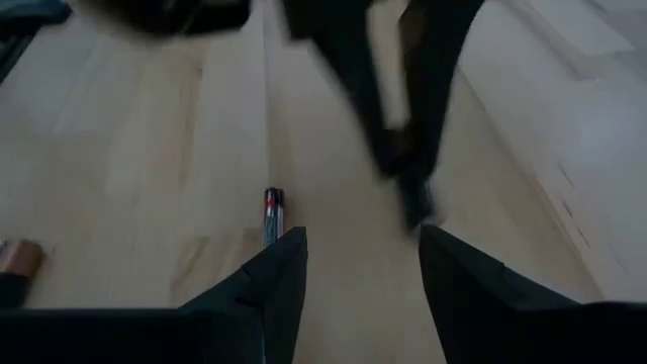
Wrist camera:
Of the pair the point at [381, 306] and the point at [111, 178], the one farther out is the point at [111, 178].
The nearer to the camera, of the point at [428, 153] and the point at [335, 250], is the point at [428, 153].
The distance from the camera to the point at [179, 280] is 14.8cm.
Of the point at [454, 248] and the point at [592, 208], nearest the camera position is the point at [454, 248].
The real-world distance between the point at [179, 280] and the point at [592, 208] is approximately 20.2cm.
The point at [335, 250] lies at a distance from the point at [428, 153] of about 6.1cm.
